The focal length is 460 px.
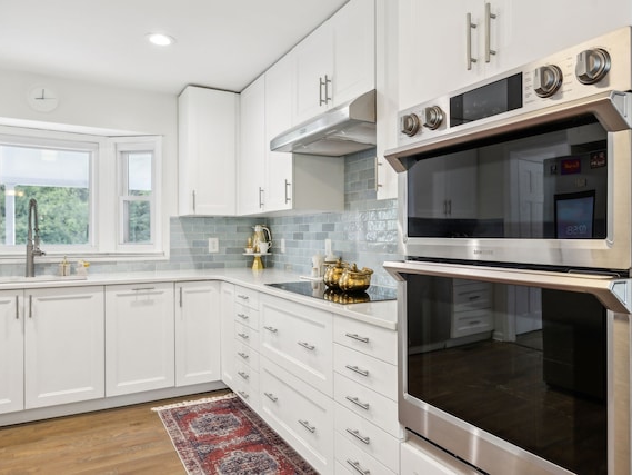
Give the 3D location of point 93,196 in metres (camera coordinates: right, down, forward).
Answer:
(-1.86, -0.34, 3.90)

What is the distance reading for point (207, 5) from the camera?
2446 millimetres

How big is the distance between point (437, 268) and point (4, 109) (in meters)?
3.48

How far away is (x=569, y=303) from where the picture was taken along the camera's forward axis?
99 cm

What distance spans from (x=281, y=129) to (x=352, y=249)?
93 cm

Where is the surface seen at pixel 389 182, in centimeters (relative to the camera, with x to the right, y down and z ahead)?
(33, -24, 205)

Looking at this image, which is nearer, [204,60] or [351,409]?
[351,409]

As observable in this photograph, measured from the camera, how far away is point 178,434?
2.84 metres

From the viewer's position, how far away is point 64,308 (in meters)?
3.14

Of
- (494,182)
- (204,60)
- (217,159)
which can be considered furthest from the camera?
(217,159)

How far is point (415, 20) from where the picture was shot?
1.49 m

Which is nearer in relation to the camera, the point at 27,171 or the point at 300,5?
the point at 300,5

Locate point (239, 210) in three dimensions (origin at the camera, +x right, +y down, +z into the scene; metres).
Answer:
(-0.64, -0.22, 3.86)

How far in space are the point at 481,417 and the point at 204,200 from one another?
297 centimetres

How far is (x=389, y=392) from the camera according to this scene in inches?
64.1

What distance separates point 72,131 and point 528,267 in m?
3.79

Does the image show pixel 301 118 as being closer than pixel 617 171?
No

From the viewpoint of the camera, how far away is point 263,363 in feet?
9.00

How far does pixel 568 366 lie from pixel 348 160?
7.18 feet

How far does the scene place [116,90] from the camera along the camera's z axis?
3771 mm

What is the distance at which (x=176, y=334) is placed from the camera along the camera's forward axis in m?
3.45

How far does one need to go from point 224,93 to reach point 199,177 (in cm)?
73

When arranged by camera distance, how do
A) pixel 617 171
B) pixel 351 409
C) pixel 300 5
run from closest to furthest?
pixel 617 171, pixel 351 409, pixel 300 5
